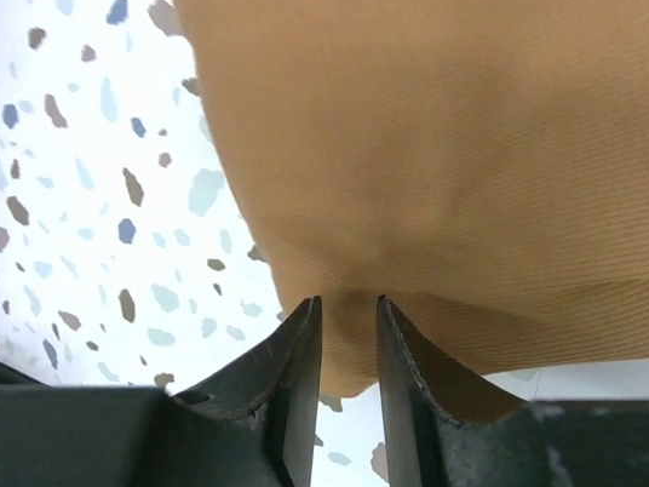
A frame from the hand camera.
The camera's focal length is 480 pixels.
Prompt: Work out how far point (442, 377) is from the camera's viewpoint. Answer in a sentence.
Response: Point (442, 377) appears at a camera distance of 8.3 centimetres.

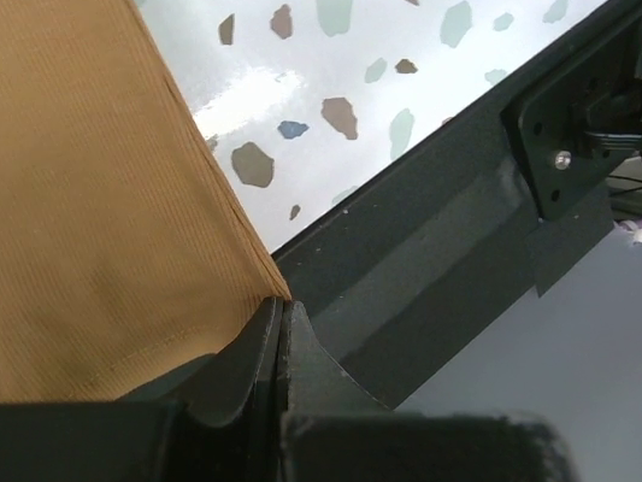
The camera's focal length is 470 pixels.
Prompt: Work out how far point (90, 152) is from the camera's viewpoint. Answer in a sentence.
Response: Point (90, 152) appears at a camera distance of 14.0 centimetres.

